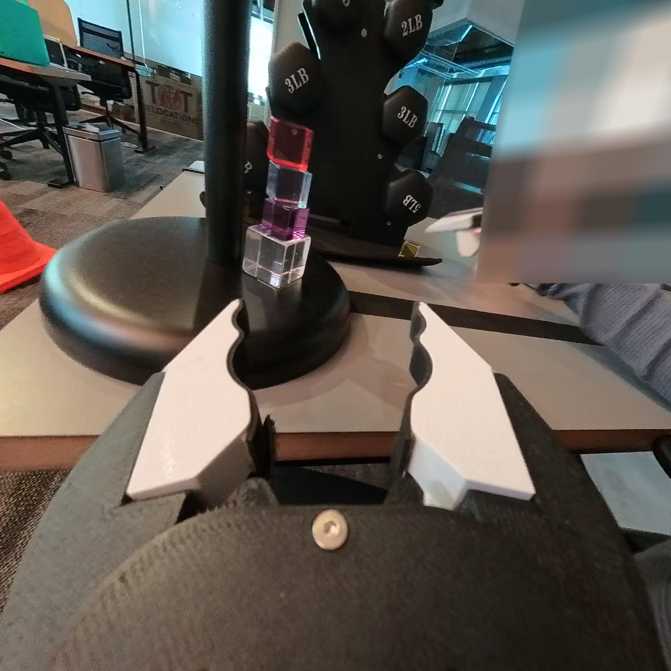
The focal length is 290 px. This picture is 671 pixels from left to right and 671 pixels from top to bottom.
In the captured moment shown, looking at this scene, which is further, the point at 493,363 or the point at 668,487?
the point at 668,487

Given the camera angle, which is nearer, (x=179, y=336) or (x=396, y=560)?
(x=396, y=560)

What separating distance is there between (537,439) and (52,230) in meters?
2.301

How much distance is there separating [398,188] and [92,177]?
2747 millimetres

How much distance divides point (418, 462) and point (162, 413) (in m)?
0.067

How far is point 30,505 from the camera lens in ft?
2.145

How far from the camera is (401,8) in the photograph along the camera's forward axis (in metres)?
0.318

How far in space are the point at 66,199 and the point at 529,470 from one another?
280.9 cm

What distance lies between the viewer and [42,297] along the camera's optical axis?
186 mm

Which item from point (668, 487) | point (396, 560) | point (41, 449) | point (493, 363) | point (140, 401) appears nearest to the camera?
point (396, 560)

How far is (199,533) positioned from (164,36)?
6809 mm

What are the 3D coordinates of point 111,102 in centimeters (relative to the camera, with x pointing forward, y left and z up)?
(467.7, 364.3, 379.5)

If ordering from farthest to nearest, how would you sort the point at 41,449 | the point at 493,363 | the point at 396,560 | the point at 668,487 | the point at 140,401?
the point at 668,487 → the point at 493,363 → the point at 41,449 → the point at 140,401 → the point at 396,560

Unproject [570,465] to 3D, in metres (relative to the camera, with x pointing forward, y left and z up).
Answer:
(0.065, -0.052, -0.029)

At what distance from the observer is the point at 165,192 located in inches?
17.91

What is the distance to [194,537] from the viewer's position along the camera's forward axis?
49 mm

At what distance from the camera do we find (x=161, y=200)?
0.425 meters

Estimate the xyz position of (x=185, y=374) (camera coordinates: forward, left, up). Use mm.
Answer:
(88, 45, -12)

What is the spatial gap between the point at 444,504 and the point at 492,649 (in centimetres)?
3.0

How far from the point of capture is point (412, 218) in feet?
1.472

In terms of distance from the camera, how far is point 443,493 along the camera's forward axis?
0.068 m

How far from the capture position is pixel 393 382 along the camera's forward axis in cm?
23.9

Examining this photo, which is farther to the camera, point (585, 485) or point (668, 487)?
point (668, 487)
